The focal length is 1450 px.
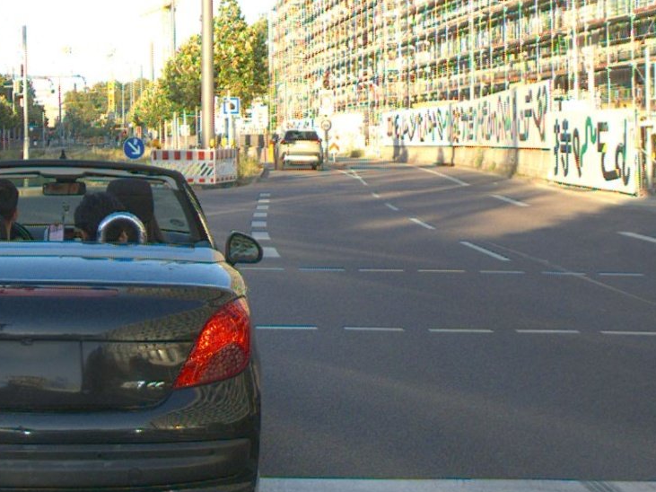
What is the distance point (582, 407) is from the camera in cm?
857

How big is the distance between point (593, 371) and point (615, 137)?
95.6ft

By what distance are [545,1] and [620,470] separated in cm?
7521

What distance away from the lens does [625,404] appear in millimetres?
8829

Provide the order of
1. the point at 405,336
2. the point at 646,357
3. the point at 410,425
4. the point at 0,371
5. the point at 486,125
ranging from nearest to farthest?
1. the point at 0,371
2. the point at 410,425
3. the point at 646,357
4. the point at 405,336
5. the point at 486,125

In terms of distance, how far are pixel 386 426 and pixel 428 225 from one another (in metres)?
17.5

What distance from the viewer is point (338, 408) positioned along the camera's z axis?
8339 mm

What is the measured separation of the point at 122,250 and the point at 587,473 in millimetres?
2592

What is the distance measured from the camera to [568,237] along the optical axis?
2281cm

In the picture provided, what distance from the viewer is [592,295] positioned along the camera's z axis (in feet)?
48.7

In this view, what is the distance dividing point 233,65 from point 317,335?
35506 mm

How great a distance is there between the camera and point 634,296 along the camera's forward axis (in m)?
14.7

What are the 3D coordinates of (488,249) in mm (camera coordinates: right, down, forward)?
(2184, 31, 20310)

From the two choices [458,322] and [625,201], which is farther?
[625,201]

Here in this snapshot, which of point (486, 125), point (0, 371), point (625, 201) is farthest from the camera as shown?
point (486, 125)

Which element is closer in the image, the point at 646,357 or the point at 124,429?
the point at 124,429

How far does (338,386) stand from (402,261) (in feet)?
30.0

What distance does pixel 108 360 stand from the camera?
4.87m

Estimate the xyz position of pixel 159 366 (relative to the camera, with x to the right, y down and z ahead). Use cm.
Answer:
(-58, 40, 498)

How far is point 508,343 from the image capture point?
436 inches

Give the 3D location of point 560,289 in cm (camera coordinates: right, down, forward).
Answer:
(236, 41, 1524)

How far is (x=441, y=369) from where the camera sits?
9.82m
